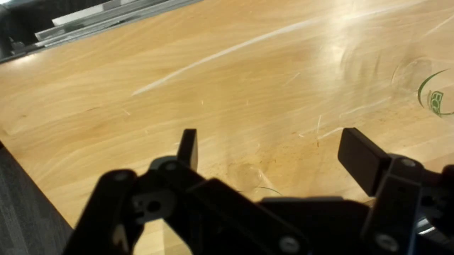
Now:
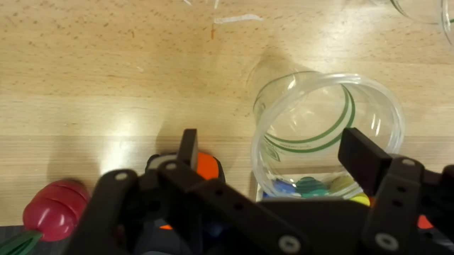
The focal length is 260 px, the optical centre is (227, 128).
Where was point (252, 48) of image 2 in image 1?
hidden
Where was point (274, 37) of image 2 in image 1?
hidden
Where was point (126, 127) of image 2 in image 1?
hidden
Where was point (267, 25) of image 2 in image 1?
hidden
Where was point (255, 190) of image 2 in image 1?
hidden
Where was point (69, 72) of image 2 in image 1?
hidden
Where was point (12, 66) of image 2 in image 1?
hidden
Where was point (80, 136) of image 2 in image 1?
hidden
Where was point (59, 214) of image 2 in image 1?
out of view
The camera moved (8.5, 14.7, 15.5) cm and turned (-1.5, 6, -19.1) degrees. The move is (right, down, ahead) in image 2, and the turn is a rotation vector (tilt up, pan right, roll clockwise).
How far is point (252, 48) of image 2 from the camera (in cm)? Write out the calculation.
Same point in image 1: hidden, so can't triangulate
Depth ≈ 21.4 cm
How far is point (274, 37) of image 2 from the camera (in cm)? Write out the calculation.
Same point in image 1: hidden, so can't triangulate
Depth ≈ 21.2 cm
